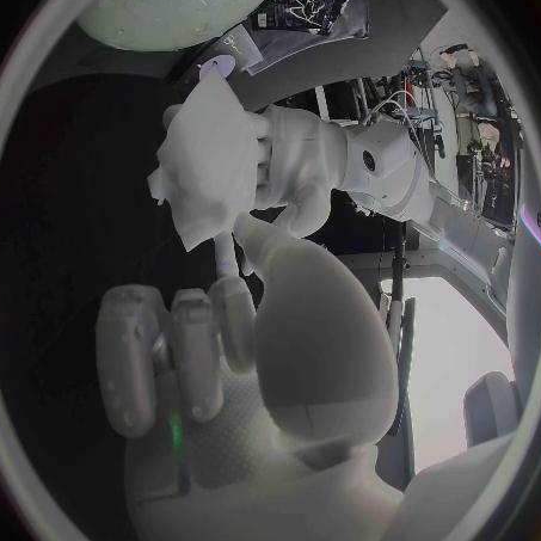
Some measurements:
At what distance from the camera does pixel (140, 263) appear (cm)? Around 46.6 cm.
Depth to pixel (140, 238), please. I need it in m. Around 0.465 m.
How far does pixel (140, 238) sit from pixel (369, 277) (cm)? Around 310.6 cm.
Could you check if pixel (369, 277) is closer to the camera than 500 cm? Yes.
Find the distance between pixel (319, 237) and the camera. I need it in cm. Around 352.9 cm.
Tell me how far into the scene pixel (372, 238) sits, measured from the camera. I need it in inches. Around 119.8 in.
